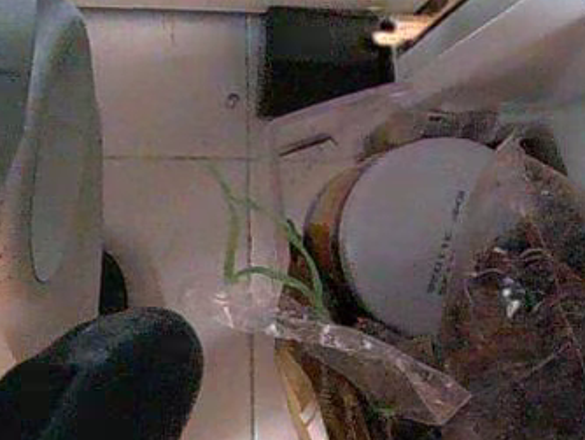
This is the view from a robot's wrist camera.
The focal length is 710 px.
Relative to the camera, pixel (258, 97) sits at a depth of 0.48 metres.
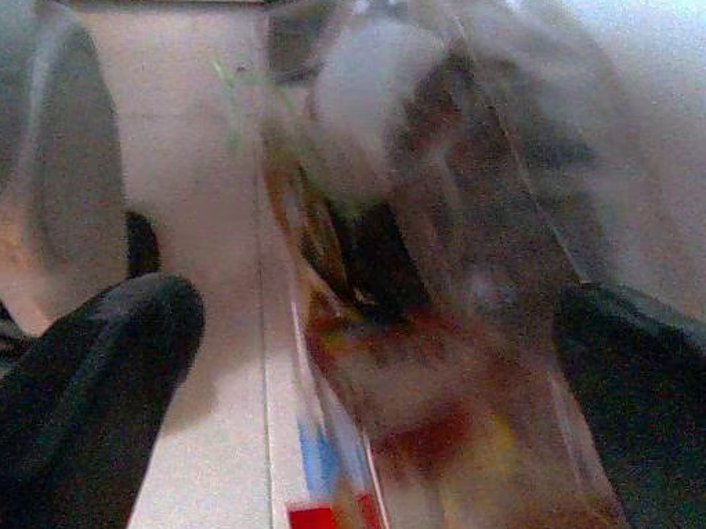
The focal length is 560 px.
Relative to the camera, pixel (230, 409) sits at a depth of 0.54 metres.
